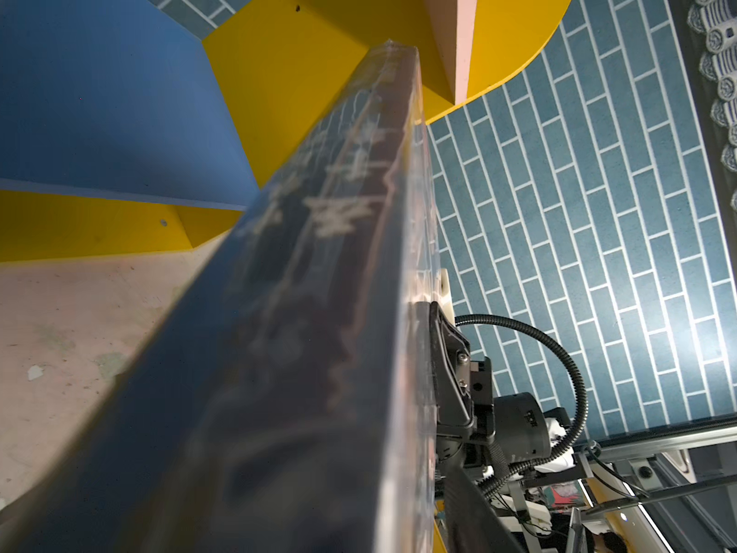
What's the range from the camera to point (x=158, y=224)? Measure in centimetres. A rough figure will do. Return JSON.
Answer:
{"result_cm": 41}
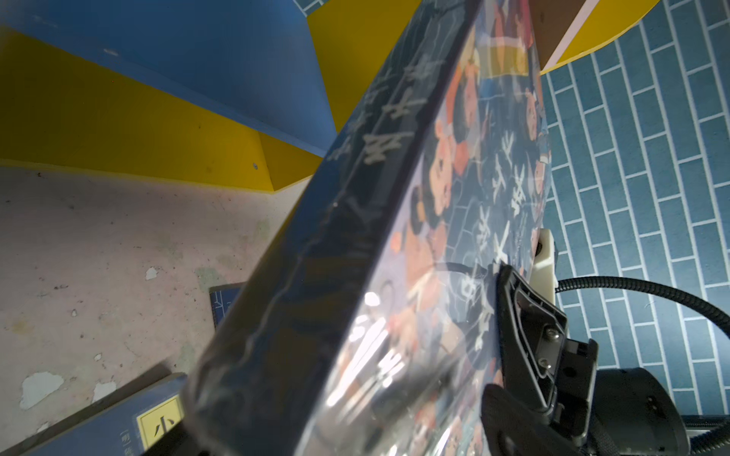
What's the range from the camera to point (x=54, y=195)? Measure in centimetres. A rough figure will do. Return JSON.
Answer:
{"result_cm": 20}
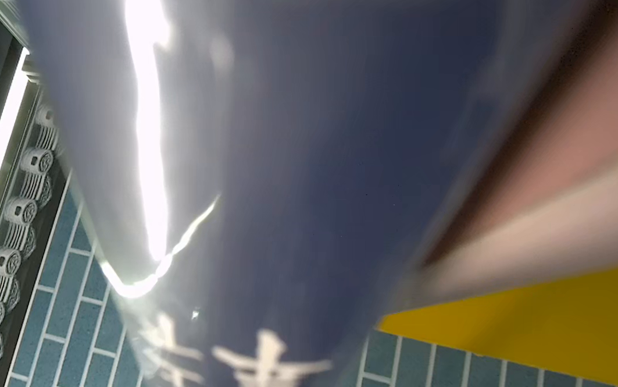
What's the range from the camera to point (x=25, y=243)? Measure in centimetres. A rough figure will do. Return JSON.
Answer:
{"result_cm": 54}
